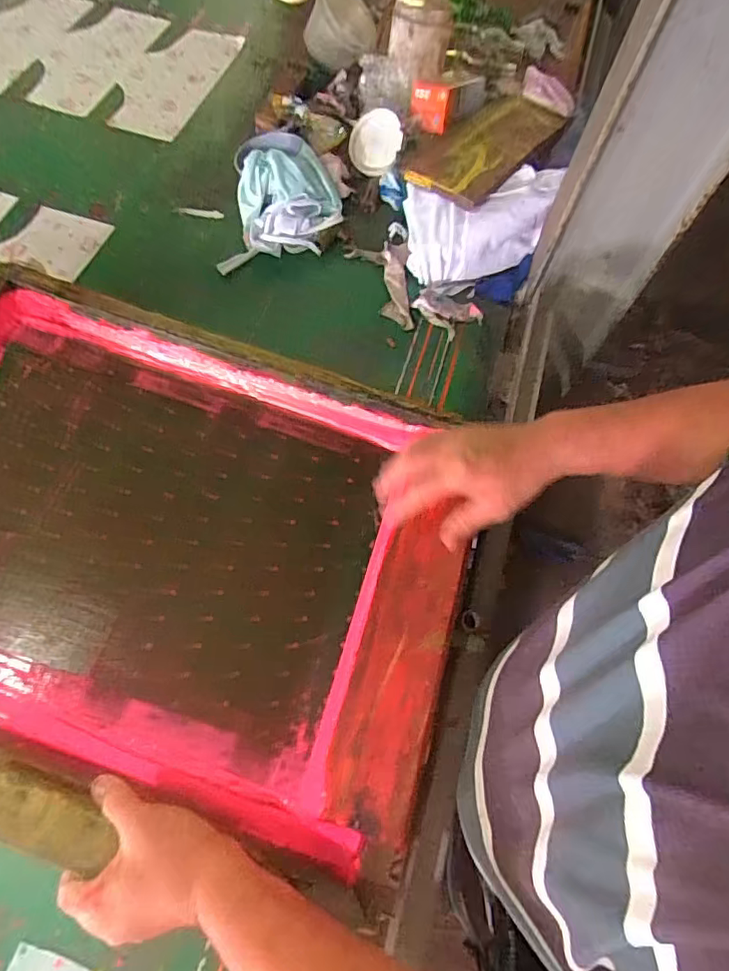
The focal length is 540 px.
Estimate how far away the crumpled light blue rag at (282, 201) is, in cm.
81.5
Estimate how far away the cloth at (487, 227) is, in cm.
78.4
